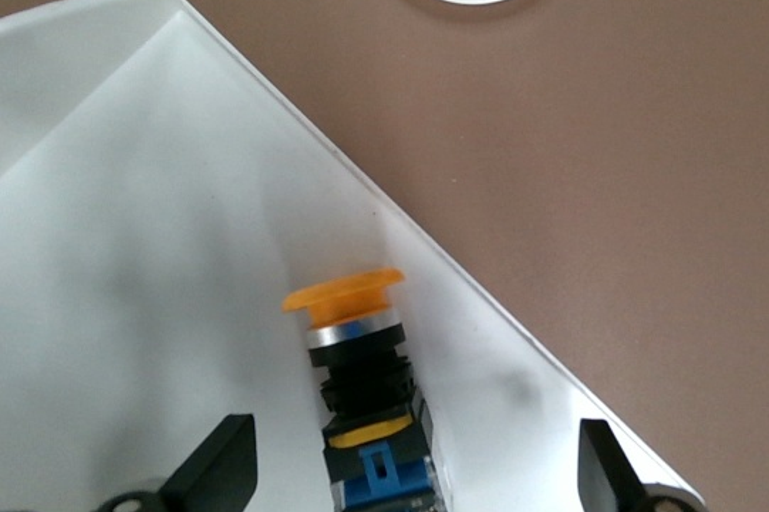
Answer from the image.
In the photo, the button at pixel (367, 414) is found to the left of the gripper.
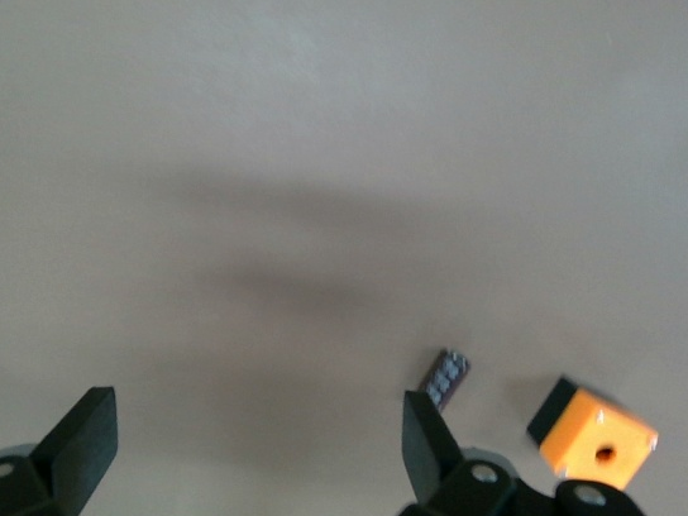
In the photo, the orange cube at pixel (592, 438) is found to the right of the gripper.
